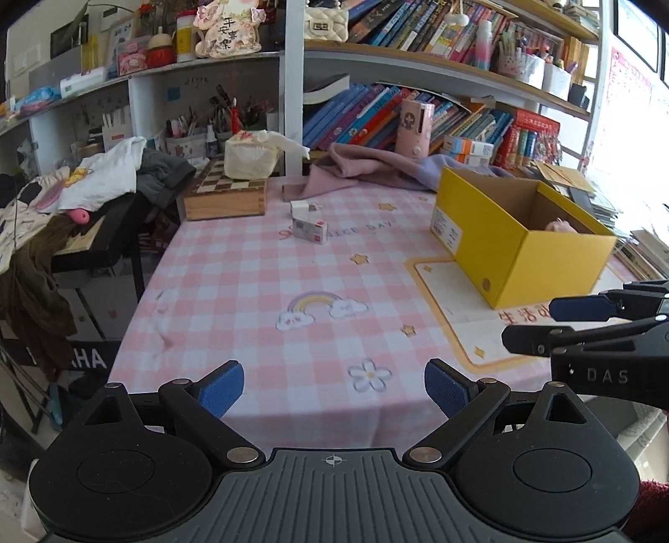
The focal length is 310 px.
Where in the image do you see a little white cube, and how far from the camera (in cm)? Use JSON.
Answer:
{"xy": [304, 207], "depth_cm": 50.8}

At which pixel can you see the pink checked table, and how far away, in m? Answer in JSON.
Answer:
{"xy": [259, 293], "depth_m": 0.365}

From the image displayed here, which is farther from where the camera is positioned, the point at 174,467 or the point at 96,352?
the point at 96,352

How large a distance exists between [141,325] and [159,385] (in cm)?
9.3

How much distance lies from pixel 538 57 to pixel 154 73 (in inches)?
40.80

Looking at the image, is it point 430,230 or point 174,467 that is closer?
point 174,467

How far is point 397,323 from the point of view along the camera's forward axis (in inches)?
13.33

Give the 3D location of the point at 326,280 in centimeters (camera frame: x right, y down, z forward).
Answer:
(-1.2, -1.1, 39.0)

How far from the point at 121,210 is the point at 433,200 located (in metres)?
0.637

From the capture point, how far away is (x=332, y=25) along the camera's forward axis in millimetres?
495

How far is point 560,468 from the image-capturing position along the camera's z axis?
46 millimetres

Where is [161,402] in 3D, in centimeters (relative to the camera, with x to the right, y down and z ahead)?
(-5.4, 3.5, 8.1)

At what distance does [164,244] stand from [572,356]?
1043 millimetres

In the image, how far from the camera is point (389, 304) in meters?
0.361

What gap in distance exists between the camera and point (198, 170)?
26.79 inches

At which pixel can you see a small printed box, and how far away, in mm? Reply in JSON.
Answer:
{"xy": [310, 230], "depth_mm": 454}

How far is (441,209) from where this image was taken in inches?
18.61

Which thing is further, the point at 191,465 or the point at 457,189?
the point at 457,189

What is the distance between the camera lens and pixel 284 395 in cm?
26.0

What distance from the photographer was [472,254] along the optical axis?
40.0cm
